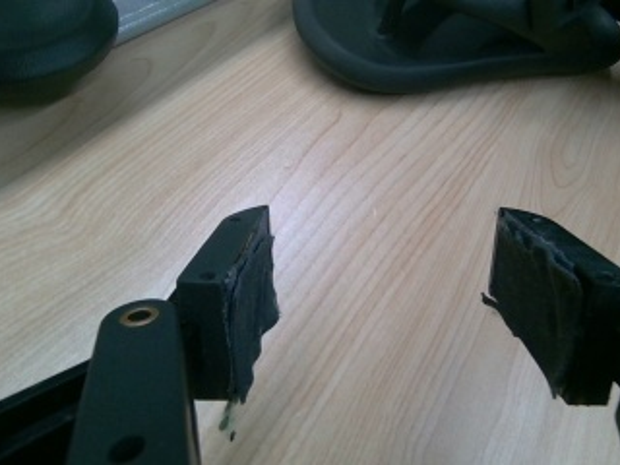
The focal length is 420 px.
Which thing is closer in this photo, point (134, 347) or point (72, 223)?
point (134, 347)

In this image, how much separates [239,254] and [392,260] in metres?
0.12

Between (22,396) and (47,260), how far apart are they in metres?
0.11

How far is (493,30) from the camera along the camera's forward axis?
28.0cm

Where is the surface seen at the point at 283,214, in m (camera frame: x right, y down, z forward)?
(-0.011, -0.008, 0.195)

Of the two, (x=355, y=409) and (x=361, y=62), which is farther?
(x=361, y=62)

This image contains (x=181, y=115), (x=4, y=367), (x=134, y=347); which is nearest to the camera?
(x=134, y=347)

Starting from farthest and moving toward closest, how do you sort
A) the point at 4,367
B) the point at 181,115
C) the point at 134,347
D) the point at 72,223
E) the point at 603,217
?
the point at 603,217, the point at 181,115, the point at 72,223, the point at 4,367, the point at 134,347

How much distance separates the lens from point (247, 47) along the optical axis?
9.72 inches

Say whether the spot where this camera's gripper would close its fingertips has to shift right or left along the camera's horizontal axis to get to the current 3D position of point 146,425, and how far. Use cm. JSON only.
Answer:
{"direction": "left", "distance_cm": 3.8}

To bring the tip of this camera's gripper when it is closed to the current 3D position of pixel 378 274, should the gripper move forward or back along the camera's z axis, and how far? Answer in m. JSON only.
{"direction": "forward", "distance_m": 0.079}

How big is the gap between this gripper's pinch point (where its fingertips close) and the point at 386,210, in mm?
101

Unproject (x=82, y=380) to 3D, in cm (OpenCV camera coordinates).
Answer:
(-3.6, 2.3, 6.9)

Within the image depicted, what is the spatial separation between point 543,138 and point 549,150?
10 millimetres

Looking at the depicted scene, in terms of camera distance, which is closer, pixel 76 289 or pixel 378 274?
pixel 76 289

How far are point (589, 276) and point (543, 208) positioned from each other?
190 millimetres

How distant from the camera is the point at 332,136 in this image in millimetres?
226

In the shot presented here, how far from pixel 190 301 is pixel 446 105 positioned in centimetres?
23.6

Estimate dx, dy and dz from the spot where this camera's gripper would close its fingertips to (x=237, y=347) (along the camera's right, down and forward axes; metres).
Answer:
(-0.031, 0.019, -0.032)

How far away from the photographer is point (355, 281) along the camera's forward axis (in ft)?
0.61

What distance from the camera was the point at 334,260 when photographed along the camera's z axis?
0.618ft

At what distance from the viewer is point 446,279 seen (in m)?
0.20

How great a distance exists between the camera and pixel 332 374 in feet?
0.53

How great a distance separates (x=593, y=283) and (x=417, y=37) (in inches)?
8.99

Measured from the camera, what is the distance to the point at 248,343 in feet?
0.28

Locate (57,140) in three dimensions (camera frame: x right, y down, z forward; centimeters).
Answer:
(-10.8, -4.0, 18.9)

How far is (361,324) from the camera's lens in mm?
175
